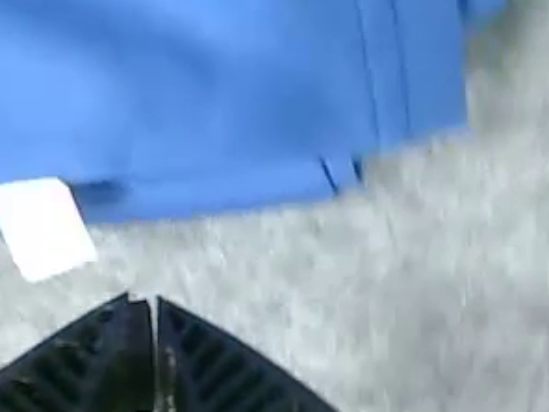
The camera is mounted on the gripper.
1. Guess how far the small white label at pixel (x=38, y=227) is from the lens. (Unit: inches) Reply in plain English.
The small white label at pixel (x=38, y=227) has a depth from the camera of 6.4 inches.
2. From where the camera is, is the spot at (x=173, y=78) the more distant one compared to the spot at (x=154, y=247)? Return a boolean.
False
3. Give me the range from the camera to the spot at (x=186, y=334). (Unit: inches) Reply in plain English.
The spot at (x=186, y=334) sits 4.9 inches from the camera.
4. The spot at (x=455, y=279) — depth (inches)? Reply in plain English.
The spot at (x=455, y=279) lies at roughly 7.2 inches from the camera.
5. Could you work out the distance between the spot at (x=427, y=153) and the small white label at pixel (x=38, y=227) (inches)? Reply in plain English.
The actual distance between the spot at (x=427, y=153) and the small white label at pixel (x=38, y=227) is close to 3.1 inches.
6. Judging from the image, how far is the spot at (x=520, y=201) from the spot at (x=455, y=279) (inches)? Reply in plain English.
The direct distance between the spot at (x=520, y=201) and the spot at (x=455, y=279) works out to 0.8 inches.
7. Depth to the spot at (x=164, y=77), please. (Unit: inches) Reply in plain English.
The spot at (x=164, y=77) sits 6.3 inches from the camera.
